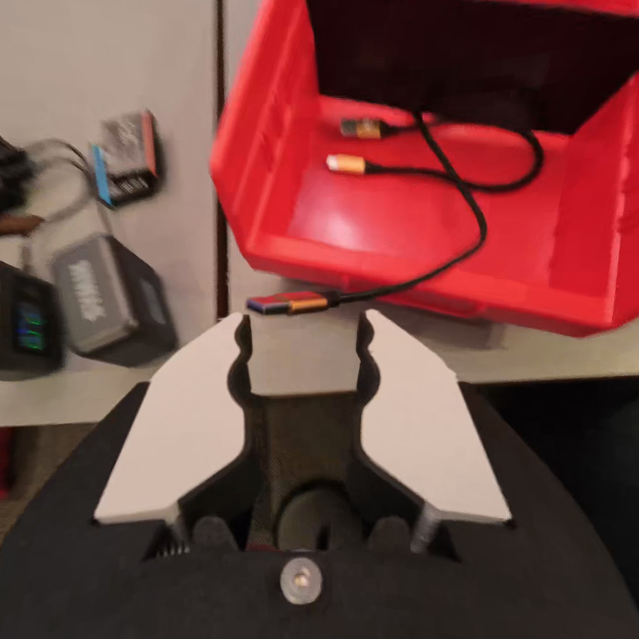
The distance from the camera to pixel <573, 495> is 0.26 m.
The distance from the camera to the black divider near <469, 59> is 0.23 m.
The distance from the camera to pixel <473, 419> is 0.08 m.
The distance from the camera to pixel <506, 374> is 0.23 m.
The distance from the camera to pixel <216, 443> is 0.07 m.
